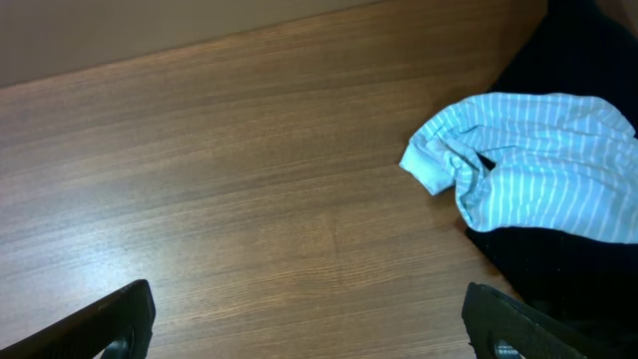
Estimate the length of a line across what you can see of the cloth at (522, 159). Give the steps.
Actual span ≈ 15.4 cm
Endpoints: (517, 226), (528, 94)
Span in the image = √((528 − 517)² + (226 − 94)²) = 132 px
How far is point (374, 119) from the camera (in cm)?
44.1
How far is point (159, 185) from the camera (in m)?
0.43
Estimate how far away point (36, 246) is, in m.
0.42
